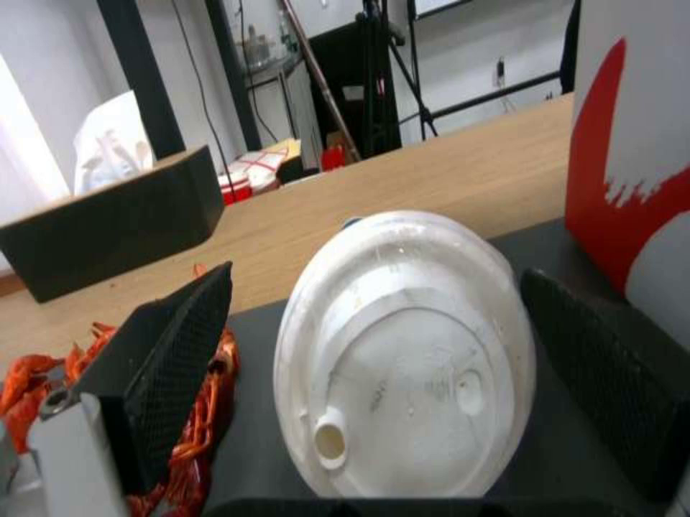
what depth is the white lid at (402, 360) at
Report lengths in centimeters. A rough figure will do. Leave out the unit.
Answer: 11
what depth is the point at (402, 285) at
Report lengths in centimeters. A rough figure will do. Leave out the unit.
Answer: 11
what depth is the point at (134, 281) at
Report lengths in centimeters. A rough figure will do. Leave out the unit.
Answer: 39
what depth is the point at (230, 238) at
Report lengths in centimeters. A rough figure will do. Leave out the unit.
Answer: 41
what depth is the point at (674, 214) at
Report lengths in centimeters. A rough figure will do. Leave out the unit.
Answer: 14
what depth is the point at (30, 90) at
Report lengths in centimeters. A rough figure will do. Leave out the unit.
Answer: 47
